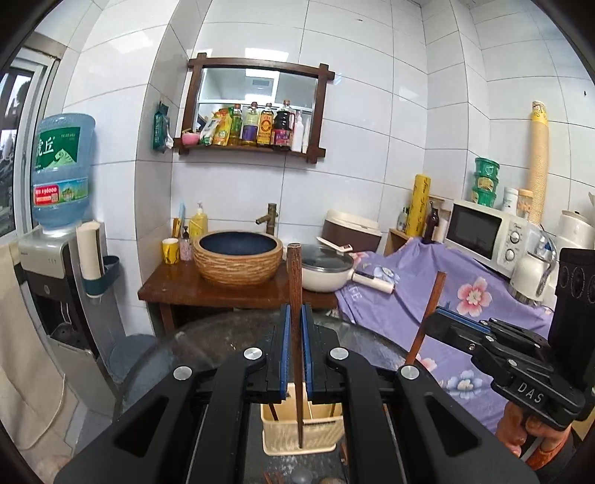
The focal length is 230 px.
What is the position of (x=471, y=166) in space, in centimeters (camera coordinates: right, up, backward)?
(93.9, 45.1, -89.9)

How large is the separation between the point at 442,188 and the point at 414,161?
10.40 inches

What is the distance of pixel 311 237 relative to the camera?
1284 mm

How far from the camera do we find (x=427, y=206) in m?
1.138

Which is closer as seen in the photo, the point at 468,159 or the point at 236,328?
the point at 236,328

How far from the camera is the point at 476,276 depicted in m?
0.718

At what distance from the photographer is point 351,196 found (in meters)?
1.249

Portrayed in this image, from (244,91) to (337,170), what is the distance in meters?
0.668

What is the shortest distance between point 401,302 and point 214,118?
1.173 metres

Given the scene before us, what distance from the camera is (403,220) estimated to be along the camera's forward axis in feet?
4.256

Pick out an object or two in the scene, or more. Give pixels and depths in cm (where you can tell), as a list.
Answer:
- white pot [325,273]: 84.8 cm
- round glass table [208,342]
- cream utensil basket [282,432]: 24.8 cm
- purple flowered cloth [464,298]: 72.9 cm
- woven basin [238,256]
- dark wooden chopstick [294,275]: 11.3 cm

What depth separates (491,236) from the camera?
0.711 m

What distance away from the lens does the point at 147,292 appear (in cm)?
72.7

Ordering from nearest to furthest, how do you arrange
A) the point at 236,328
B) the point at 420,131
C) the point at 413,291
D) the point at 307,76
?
the point at 236,328 < the point at 413,291 < the point at 307,76 < the point at 420,131

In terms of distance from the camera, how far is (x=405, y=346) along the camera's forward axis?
0.732 metres

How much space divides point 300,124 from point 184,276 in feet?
2.905

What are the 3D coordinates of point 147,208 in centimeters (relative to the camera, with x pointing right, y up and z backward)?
(-61.9, 17.5, -78.9)
